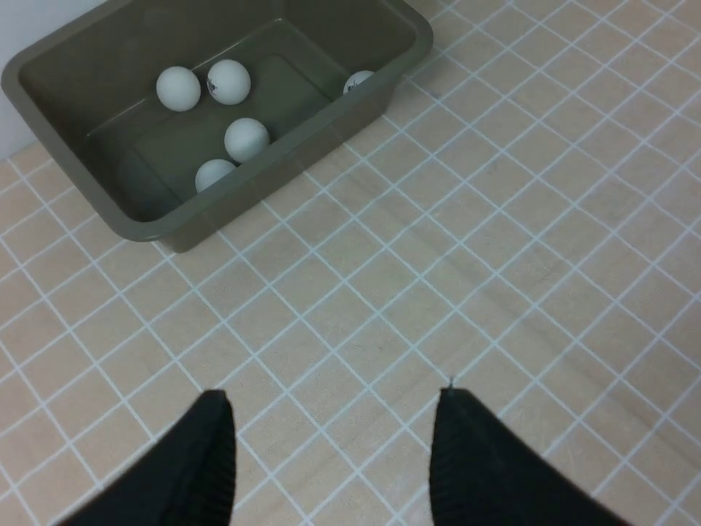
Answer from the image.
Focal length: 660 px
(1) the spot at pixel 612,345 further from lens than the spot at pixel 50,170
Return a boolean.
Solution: false
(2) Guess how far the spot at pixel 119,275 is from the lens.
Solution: 54.2 cm, roughly.
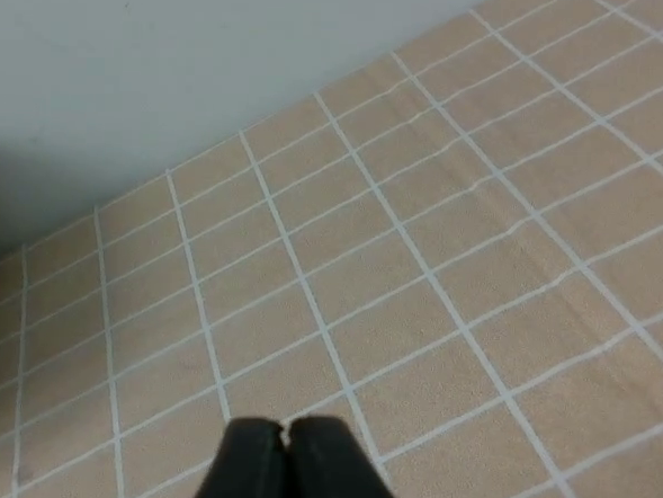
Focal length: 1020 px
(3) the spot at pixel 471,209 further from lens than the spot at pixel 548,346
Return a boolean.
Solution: true
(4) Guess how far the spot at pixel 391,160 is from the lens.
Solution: 48.8 cm, roughly.
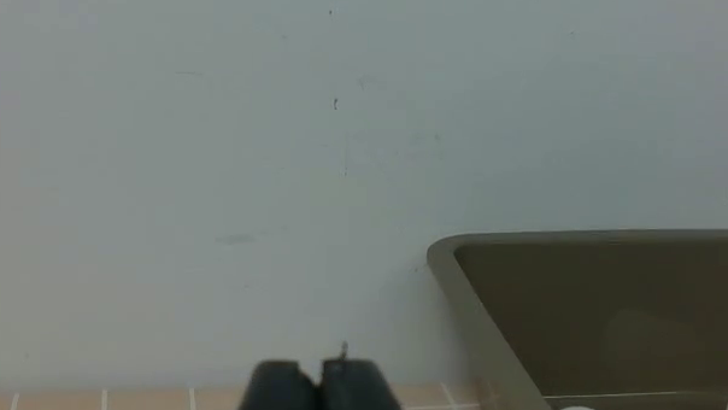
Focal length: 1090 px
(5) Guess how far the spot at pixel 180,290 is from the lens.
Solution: 60.5 cm, roughly.
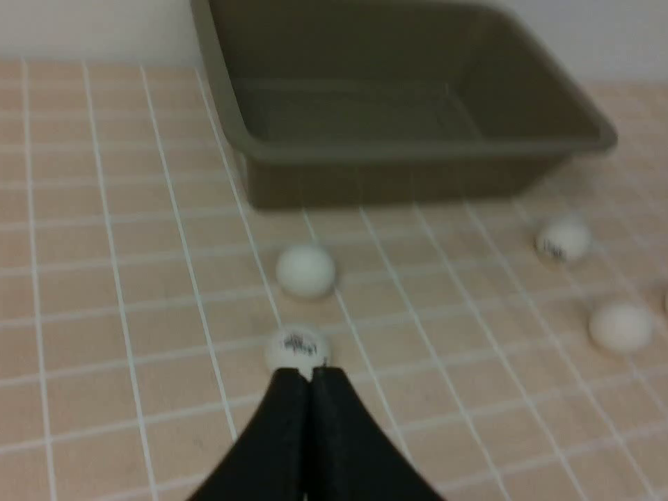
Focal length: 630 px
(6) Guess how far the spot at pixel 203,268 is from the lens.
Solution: 43.6 cm, roughly.
